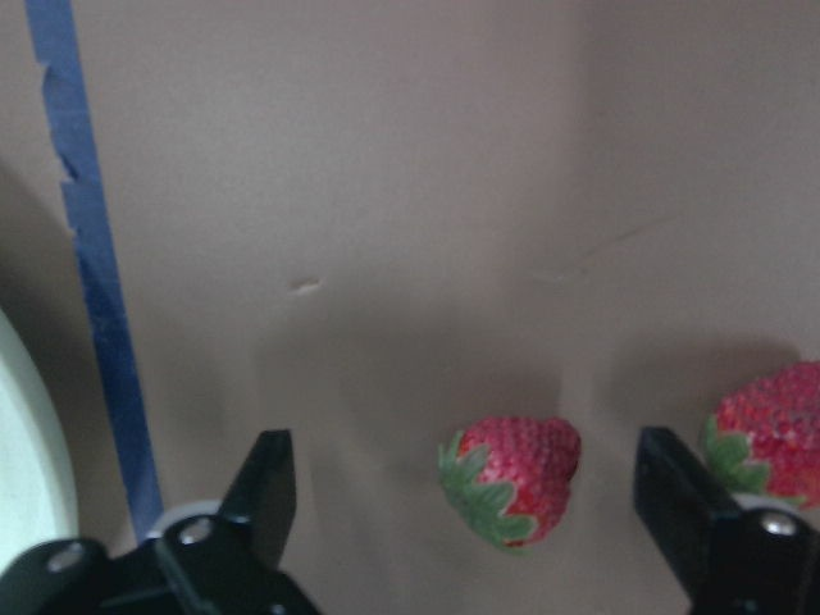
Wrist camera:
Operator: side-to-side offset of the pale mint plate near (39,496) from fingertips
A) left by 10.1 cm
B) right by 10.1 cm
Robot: A
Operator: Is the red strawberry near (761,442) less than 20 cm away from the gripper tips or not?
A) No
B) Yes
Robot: B
